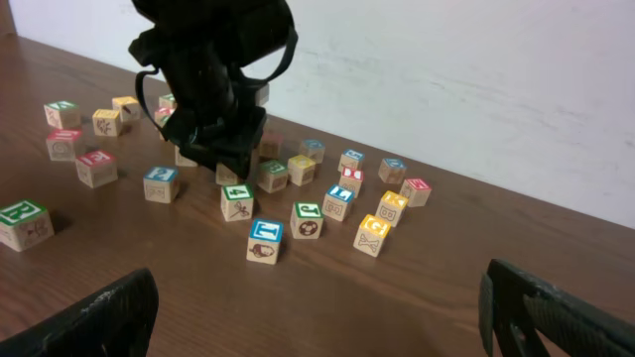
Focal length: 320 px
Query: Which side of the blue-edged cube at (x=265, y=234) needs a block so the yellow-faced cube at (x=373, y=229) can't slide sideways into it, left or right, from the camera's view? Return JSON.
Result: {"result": "right"}
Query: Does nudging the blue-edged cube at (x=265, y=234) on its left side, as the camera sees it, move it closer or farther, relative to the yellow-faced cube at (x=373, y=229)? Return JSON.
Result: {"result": "closer"}
